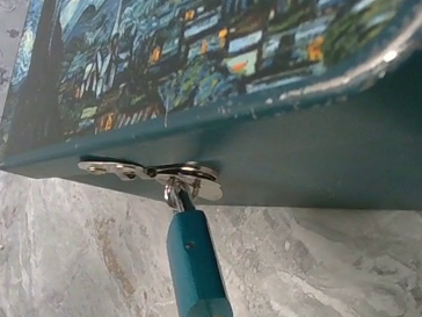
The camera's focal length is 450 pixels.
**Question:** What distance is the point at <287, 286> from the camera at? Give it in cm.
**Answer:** The point at <287, 286> sits about 14.0 cm away.

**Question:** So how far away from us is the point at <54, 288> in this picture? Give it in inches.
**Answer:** It's about 11.6 in away.

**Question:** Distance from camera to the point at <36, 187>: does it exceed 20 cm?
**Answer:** Yes.

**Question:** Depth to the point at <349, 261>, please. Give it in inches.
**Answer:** Estimated at 4.9 in.

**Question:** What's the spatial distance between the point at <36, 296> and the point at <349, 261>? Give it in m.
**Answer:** Approximately 0.265 m.

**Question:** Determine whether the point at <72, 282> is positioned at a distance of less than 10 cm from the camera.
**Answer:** No.

